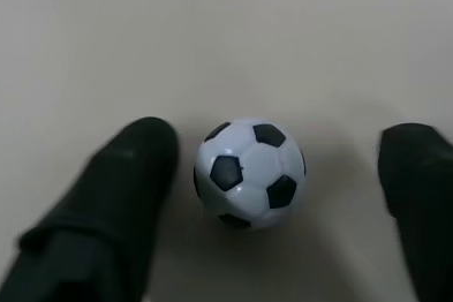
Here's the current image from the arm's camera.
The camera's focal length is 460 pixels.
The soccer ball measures 0.021 m across.
